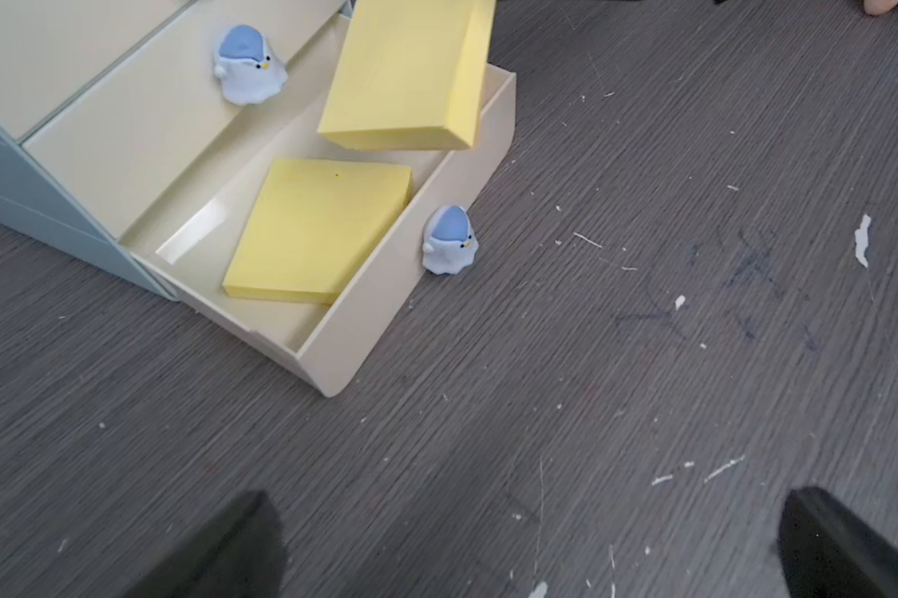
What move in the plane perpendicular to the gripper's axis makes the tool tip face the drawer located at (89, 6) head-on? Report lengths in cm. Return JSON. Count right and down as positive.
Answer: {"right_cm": -14.6, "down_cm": -6.6}
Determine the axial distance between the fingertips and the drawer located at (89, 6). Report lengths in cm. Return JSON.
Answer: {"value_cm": 13.1}
